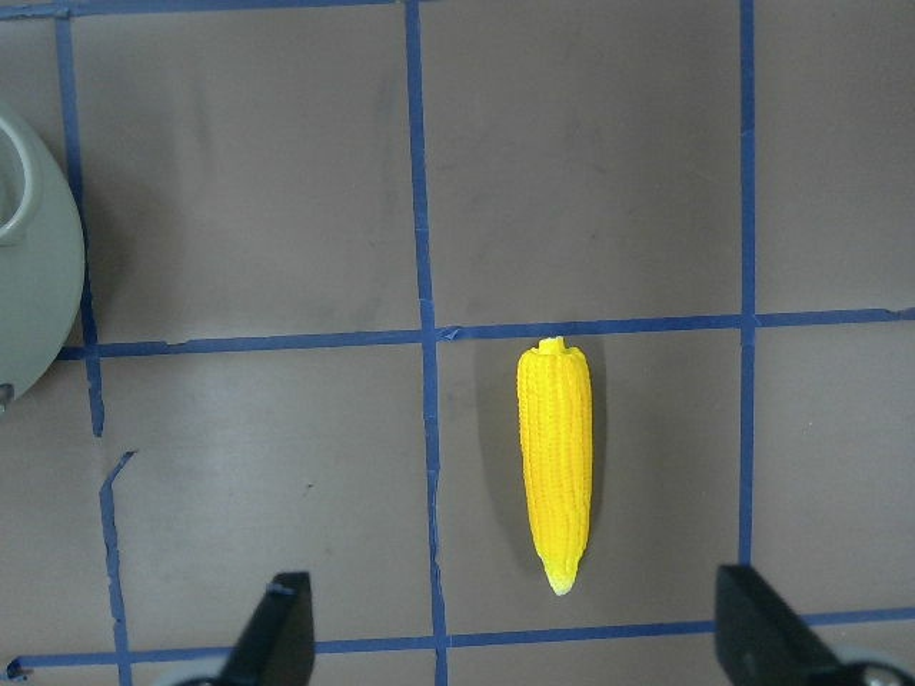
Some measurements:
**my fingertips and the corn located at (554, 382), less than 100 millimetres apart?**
No.

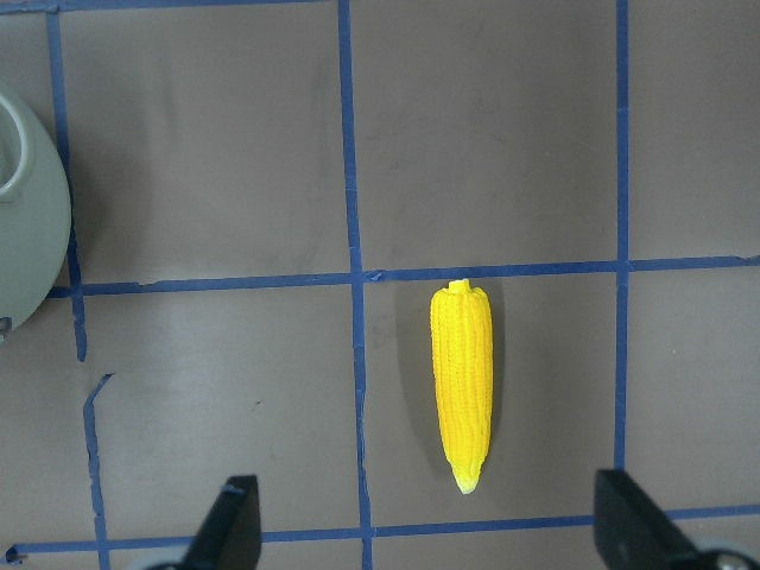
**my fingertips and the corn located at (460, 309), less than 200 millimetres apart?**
No.

